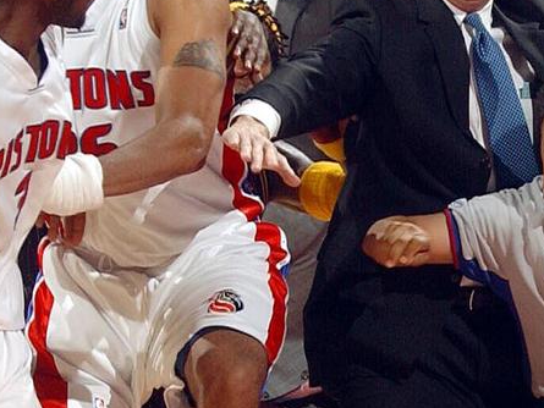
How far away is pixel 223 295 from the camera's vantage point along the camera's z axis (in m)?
9.99

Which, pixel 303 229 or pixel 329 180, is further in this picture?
pixel 303 229

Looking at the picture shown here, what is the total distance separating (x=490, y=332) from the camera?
10.8 metres

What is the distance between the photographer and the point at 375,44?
35.6 feet

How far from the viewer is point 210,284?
1011 cm

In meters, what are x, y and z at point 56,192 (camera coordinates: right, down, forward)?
(-0.50, -0.03, 8.91)

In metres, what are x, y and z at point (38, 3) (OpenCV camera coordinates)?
(-0.53, -0.45, 8.67)

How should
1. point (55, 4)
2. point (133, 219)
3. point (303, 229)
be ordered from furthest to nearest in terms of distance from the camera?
point (303, 229) → point (133, 219) → point (55, 4)

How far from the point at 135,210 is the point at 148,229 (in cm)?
7

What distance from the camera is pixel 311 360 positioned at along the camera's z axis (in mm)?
10886

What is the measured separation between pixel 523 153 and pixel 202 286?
1.30m

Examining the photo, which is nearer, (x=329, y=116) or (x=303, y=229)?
(x=329, y=116)

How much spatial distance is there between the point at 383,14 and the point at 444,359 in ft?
3.50

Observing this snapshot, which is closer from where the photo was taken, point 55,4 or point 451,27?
point 55,4

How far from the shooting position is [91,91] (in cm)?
1020

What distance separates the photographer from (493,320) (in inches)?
427

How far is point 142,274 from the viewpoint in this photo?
34.2 feet

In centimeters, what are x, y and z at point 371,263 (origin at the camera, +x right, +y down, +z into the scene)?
(28, 17, 1070)

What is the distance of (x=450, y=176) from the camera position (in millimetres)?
10781

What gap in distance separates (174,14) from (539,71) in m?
1.46

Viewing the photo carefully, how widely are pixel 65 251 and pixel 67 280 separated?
0.09 meters

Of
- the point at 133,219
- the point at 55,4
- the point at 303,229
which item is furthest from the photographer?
the point at 303,229

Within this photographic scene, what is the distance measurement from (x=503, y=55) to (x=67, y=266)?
145 centimetres
